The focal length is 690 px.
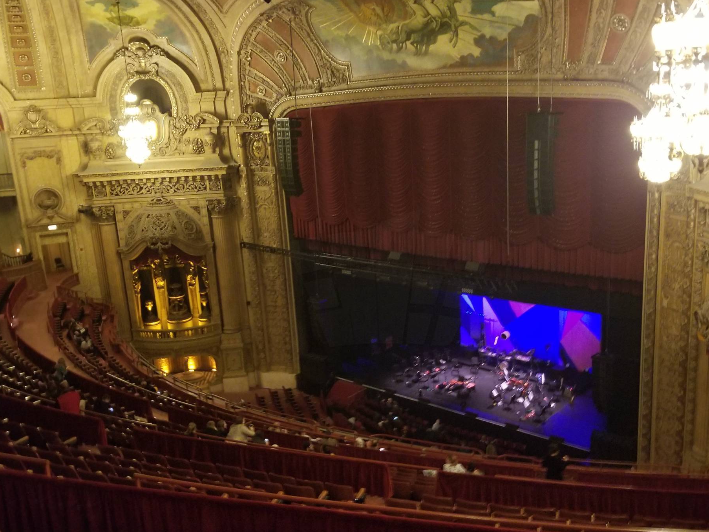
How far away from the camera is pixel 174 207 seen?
56.5 feet

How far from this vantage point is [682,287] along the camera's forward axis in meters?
10.7

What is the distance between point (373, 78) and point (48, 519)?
1215 cm

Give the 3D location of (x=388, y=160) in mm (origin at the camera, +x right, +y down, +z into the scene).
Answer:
(770, -2345, 15389)

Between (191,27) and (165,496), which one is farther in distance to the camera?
(191,27)

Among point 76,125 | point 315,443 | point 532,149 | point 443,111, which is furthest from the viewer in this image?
point 76,125

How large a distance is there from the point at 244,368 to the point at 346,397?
120 inches

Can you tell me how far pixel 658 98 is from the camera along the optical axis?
17.7 feet

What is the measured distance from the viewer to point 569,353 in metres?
15.8

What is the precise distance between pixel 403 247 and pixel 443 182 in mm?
1909

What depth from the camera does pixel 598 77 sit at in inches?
460

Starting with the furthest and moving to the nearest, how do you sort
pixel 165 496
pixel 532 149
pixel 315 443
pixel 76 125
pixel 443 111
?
pixel 76 125, pixel 443 111, pixel 532 149, pixel 315 443, pixel 165 496

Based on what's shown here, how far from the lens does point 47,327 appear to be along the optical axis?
545 inches

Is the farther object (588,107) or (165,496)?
(588,107)

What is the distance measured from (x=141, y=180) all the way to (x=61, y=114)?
91.3 inches

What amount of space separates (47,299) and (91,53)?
5.76m

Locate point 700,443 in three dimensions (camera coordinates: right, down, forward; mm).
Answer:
(5295, 2718, 10249)

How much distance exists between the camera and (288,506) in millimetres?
4519

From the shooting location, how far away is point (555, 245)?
13095 millimetres

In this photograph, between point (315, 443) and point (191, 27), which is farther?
point (191, 27)

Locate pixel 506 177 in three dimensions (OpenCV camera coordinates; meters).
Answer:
(3.01, -1.75, 13.55)

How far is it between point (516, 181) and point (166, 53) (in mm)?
8841

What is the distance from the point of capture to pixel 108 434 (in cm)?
787
